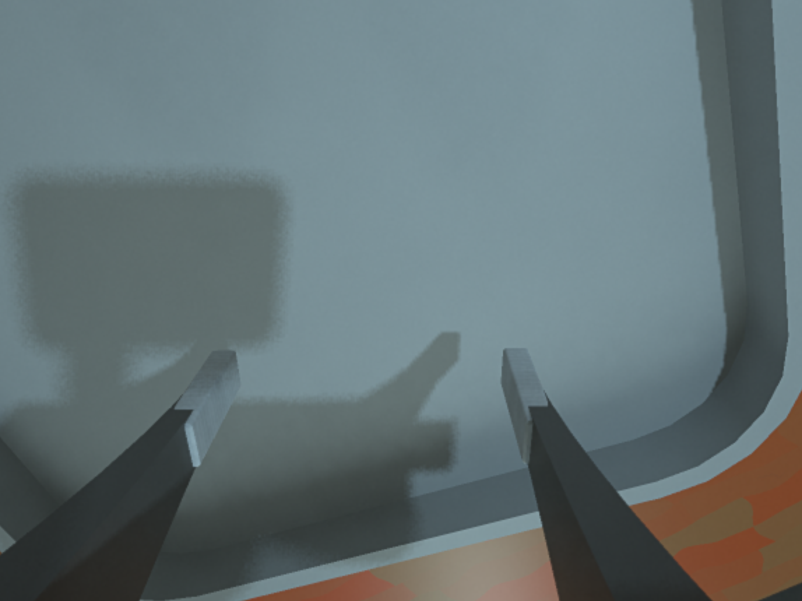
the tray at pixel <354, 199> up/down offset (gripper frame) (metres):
up 0.03
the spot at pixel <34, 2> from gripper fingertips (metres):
0.11
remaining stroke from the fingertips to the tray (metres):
0.03
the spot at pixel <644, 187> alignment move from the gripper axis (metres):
right 0.07, then up 0.03
